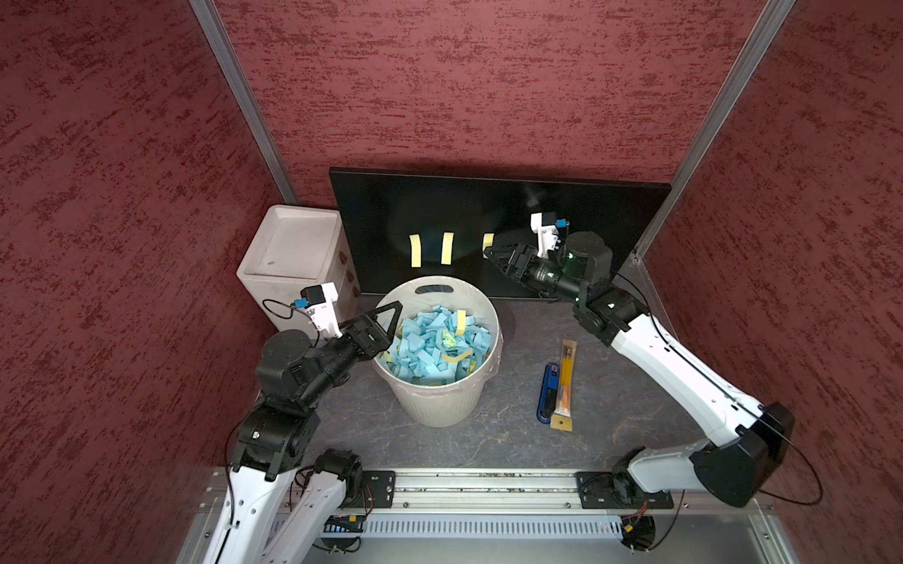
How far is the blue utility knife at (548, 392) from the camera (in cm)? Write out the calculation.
Endpoints: (543, 422), (553, 363)
True size ≈ 15.0 cm
Size in pixels = sqrt((553 - 543)^2 + (422 - 363)^2) = 60 px
Focal length ≈ 340 px
Depth = focal length * true size / size in pixels = 340 * 15.0 / 60 = 85.0 cm
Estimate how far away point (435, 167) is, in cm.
99.9
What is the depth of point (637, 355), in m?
0.50
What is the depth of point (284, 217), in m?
0.96
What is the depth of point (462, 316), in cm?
77.0
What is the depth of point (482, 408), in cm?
87.4
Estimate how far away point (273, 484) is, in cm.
41.1
